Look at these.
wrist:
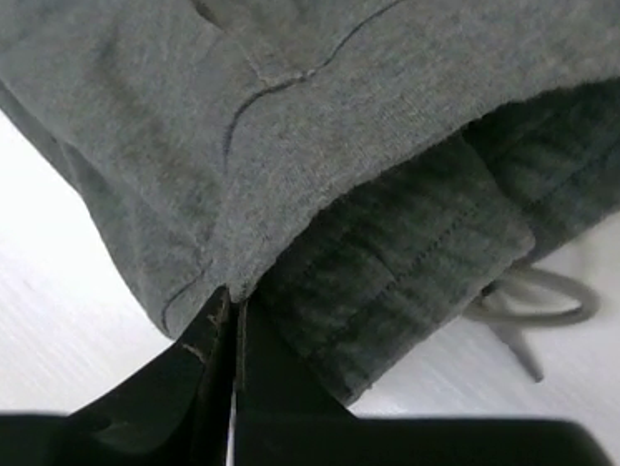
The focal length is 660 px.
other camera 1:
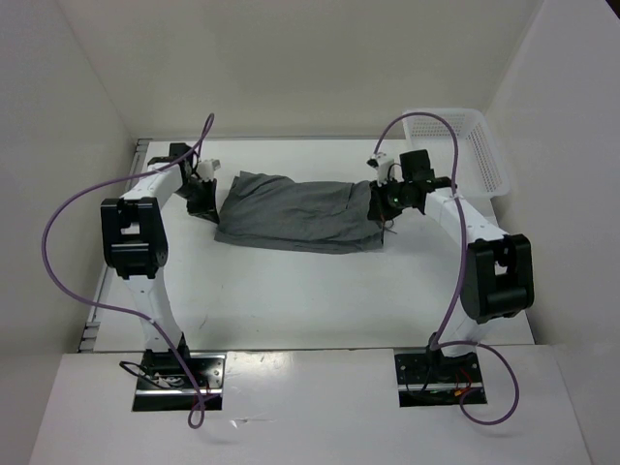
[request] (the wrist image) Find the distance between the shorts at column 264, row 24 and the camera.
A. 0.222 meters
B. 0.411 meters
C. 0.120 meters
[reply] A
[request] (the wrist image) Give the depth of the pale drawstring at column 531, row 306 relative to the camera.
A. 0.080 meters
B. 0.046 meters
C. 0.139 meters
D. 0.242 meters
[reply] D
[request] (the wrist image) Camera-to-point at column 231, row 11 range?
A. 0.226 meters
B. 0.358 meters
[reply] A
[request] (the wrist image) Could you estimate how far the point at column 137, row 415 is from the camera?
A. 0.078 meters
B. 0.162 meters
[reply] A
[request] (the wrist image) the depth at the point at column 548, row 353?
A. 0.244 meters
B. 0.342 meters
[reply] A
